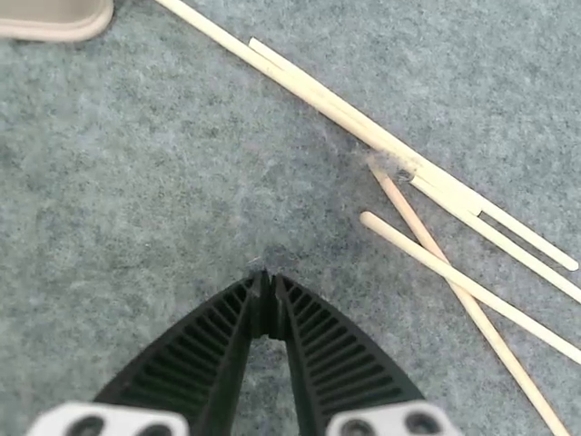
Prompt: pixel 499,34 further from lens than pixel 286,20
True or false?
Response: true

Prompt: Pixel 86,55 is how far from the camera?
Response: About 16.4 centimeters.

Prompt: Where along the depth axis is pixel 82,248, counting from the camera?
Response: 14.6 centimeters, roughly.

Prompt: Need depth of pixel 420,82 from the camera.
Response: 21.4 centimeters, roughly.

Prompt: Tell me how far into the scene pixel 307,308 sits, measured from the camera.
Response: Looks like 11.6 centimeters.

